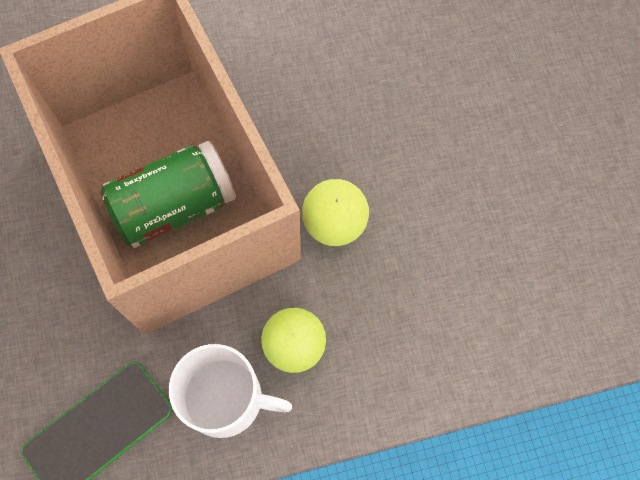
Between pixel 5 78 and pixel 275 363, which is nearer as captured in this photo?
pixel 275 363

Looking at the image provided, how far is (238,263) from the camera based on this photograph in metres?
0.78

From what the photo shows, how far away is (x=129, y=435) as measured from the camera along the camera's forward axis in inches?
31.89

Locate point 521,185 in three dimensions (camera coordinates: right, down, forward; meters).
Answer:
(0.249, -0.067, 0.919)

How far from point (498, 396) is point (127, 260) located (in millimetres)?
457

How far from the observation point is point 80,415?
0.82 meters

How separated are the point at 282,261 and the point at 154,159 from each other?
0.701 feet

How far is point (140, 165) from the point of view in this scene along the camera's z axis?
915mm

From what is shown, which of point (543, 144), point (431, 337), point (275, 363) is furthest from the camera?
point (543, 144)

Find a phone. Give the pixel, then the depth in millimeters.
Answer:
[98,427], 812 millimeters

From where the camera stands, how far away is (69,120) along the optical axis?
0.93 m

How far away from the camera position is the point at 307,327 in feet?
2.61

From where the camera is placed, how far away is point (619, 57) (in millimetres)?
978

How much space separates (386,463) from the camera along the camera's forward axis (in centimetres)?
144.0

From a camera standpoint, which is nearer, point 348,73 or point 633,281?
point 633,281

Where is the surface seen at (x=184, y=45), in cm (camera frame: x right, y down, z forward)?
(-16.4, -23.6, 90.0)

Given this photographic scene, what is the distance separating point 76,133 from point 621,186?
68.1 cm

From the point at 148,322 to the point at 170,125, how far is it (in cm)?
26.2
